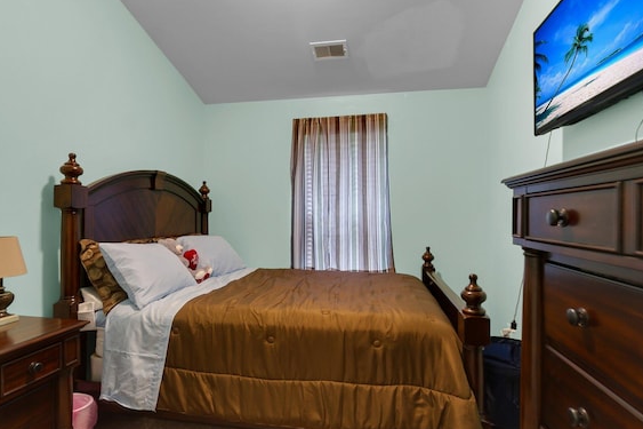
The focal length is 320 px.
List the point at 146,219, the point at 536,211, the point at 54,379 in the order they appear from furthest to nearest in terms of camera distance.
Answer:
the point at 146,219 → the point at 54,379 → the point at 536,211

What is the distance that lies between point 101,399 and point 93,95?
6.04ft

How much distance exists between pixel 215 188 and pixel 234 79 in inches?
45.2

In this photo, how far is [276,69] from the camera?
117 inches

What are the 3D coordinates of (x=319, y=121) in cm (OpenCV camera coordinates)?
(-2, -97, 334)

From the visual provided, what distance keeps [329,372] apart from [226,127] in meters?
2.89

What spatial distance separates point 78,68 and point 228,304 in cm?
178

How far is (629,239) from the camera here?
1.74ft

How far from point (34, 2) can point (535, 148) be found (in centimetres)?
299

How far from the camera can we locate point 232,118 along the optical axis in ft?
11.5

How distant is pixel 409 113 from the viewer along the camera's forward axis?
10.5 ft

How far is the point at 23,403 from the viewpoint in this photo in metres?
1.19

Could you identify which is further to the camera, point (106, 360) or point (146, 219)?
point (146, 219)

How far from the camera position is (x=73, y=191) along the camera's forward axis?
1.76m

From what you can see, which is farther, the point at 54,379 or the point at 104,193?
the point at 104,193

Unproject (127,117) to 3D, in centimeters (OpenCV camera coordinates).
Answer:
(-147, -73, 242)

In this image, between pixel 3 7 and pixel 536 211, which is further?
pixel 3 7

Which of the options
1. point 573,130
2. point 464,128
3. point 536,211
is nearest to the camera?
point 536,211

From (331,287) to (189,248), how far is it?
1189 mm

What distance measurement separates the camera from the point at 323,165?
10.9 feet

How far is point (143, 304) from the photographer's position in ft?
5.46

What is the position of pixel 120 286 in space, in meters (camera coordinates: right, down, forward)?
(-1.14, 0.41, 1.79)

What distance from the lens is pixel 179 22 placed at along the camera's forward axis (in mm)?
2539
